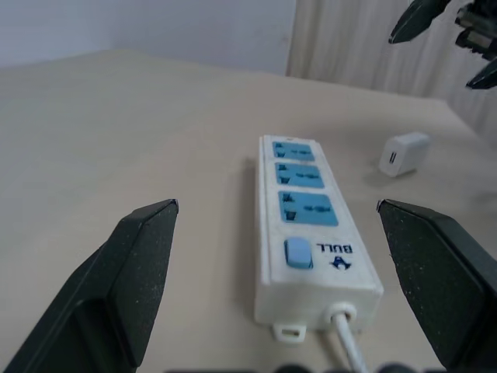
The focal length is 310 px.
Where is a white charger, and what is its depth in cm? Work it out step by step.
Position in the image: (403, 152)
Edge pixels: (396, 175), (411, 133)
Span in the image = √((411 − 396)² + (175 − 133)²) = 45 px
Real span ≈ 4.5 cm
Distance from the camera = focal length × real span / span in the image = 310 × 4.5 / 45 = 31.0 cm
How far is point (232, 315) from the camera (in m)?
0.157
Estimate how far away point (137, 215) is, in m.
0.081
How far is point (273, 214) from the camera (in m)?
0.182
